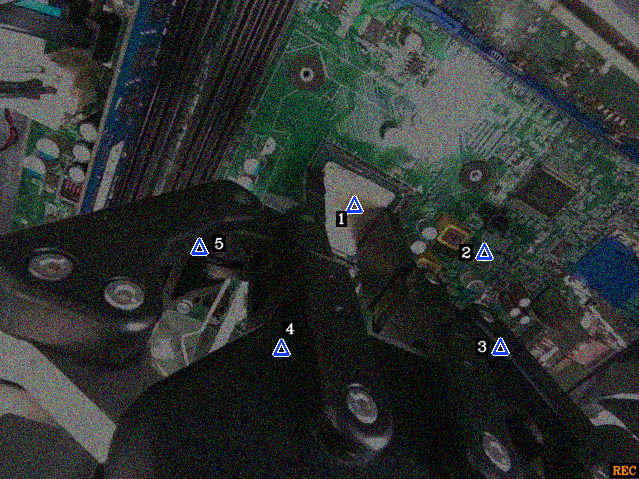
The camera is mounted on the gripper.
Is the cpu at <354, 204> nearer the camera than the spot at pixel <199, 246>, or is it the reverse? The spot at pixel <199, 246>.
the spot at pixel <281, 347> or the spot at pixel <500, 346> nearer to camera The spot at pixel <281, 347>.
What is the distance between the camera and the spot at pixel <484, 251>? Approx. 172 mm.
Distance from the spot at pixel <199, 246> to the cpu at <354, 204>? Approx. 70 mm.
